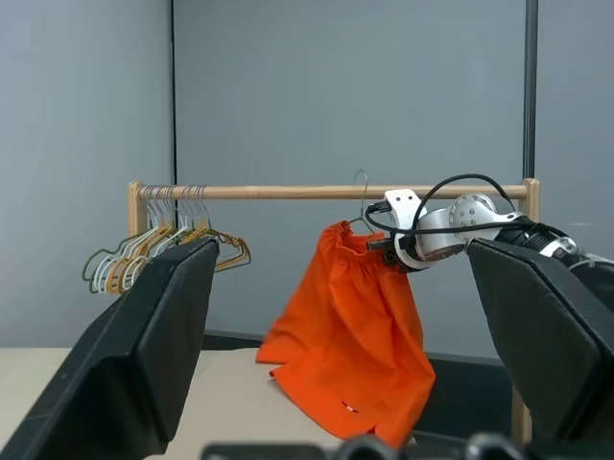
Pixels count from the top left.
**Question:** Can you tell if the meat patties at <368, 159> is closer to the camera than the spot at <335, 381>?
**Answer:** Not in frame

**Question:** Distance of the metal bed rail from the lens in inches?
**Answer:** Metal bed rail not found

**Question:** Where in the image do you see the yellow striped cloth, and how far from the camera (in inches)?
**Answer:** No yellow striped cloth in view

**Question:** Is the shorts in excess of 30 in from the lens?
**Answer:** No

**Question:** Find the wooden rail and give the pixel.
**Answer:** <288, 191>

